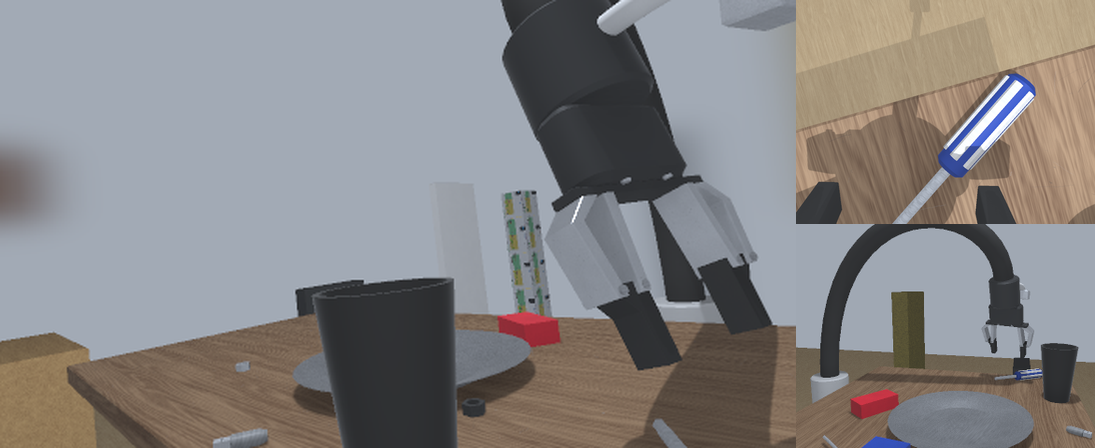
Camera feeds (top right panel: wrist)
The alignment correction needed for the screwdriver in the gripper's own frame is 3.9 centimetres right and 0.8 centimetres up.
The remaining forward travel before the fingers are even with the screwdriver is 4.9 centimetres.
